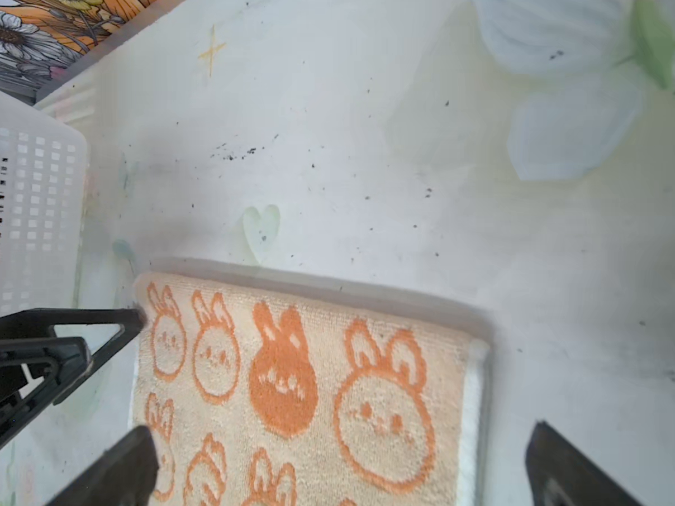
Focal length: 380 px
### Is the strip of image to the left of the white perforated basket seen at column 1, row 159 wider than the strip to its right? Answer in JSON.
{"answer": "no"}

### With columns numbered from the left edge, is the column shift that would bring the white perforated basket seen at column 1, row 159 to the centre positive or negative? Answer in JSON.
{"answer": "positive"}

